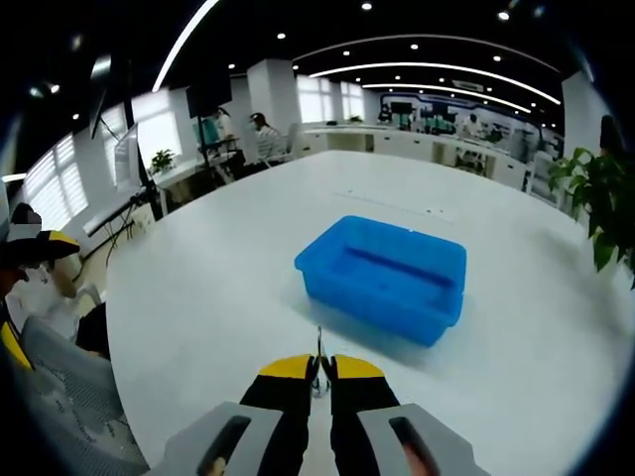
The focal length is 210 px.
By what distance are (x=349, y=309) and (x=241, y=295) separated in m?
0.14

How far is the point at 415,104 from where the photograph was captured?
12.228 feet

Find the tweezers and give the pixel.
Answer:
(318, 341)

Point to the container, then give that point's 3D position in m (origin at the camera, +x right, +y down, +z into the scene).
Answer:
(368, 297), at (0.044, 0.040, 0.185)

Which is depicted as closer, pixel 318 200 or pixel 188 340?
pixel 188 340

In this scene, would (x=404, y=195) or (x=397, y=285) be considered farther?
(x=404, y=195)

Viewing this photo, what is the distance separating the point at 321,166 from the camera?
76.1 centimetres

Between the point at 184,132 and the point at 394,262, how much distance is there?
4.41 meters

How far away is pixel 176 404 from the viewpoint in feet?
0.42

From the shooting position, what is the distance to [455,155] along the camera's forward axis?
305.4cm

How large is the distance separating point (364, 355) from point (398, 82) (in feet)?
21.04

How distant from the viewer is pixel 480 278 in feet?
0.76

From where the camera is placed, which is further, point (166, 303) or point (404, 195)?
point (404, 195)

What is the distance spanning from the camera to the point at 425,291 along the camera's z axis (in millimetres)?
227

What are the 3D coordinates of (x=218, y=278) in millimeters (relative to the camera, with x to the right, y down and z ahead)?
(-149, 35, 282)

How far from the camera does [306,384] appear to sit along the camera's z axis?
0.07 metres

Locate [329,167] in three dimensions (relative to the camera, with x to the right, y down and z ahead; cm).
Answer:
(3.6, -32.6, 74.0)

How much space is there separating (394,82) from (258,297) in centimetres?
641.1

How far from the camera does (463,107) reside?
3.10 meters
